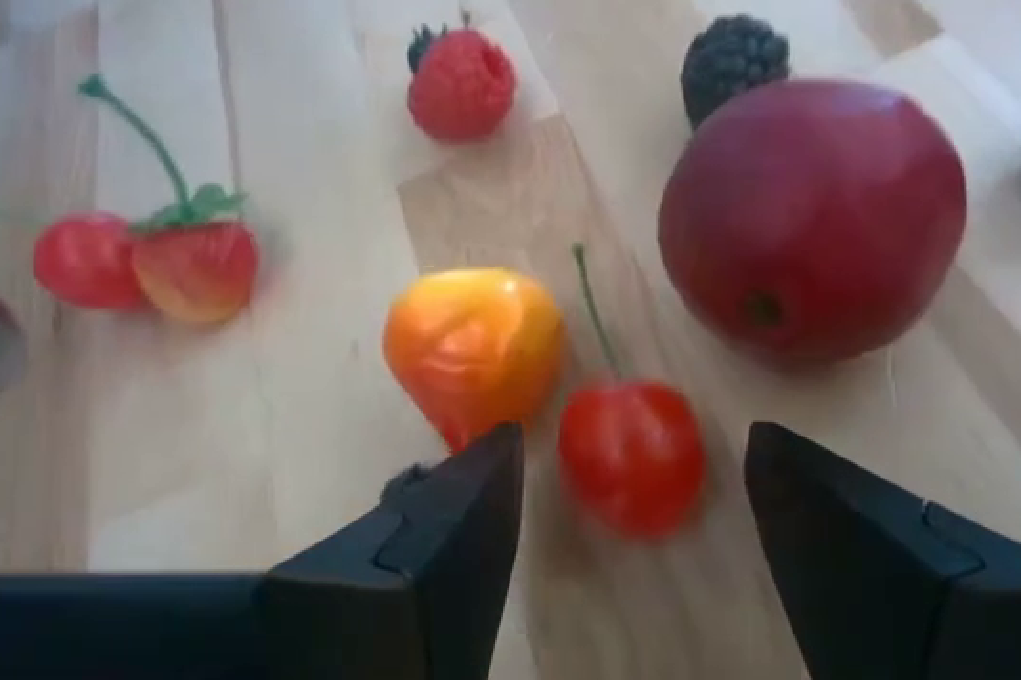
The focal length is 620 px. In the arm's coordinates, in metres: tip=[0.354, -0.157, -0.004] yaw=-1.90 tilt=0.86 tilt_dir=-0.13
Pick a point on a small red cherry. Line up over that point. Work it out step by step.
Small red cherry: pixel (628, 457)
Spot straight below the gripper: (648, 449)
Offset right in the picture ≈ -0.003 m
Offset up in the picture ≈ -0.004 m
Picture right, in the arm's axes = (cos(yaw), sin(yaw)) = (cos(-1.90), sin(-1.90)) = (-0.323, -0.946)
Picture up, in the arm's axes = (-sin(yaw), cos(yaw)) = (0.946, -0.323)
Move = offset right · picture right + offset up · picture up = -0.003 · (-0.323, -0.946) + (-0.004) · (0.946, -0.323) = (-0.003, 0.004) m
Target = tip + move = (0.354, -0.157) + (-0.003, 0.004) = (0.351, -0.153) m
Length of the move = √((-0.003)² + 0.004²) = 0.005 m
Lined up before moving (within 0.02 m)? 0.005 < 0.02, so yes
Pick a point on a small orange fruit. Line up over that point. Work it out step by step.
Small orange fruit: pixel (471, 350)
Spot straight below the gripper: (648, 449)
Offset right in the picture ≈ -0.026 m
Offset up in the picture ≈ 0.012 m
Picture right, in the arm's axes = (cos(yaw), sin(yaw)) = (cos(-1.90), sin(-1.90)) = (-0.323, -0.946)
Picture up, in the arm's axes = (-sin(yaw), cos(yaw)) = (0.946, -0.323)
Move = offset right · picture right + offset up · picture up = -0.026 · (-0.323, -0.946) + 0.012 · (0.946, -0.323) = (0.020, 0.021) m
Target = tip + move = (0.354, -0.157) + (0.020, 0.021) = (0.374, -0.136) m
Length of the move = √(0.020² + 0.021²) = 0.029 m
Lined up before moving (within 0.02 m)? 0.029 ≥ 0.02, so no
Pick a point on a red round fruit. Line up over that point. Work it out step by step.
Red round fruit: pixel (813, 218)
Spot straight below the gripper: (648, 449)
Offset right in the picture ≈ 0.029 m
Offset up in the picture ≈ 0.021 m
Picture right, in the arm's axes = (cos(yaw), sin(yaw)) = (cos(-1.90), sin(-1.90)) = (-0.323, -0.946)
Picture up, in the arm's axes = (-sin(yaw), cos(yaw)) = (0.946, -0.323)
Move = offset right · picture right + offset up · picture up = 0.029 · (-0.323, -0.946) + 0.021 · (0.946, -0.323) = (0.010, -0.034) m
Target = tip + move = (0.354, -0.157) + (0.010, -0.034) = (0.364, -0.191) m
Length of the move = √(0.010² + (-0.034)²) = 0.035 m
Lined up before moving (within 0.02 m)? 0.035 ≥ 0.02, so no
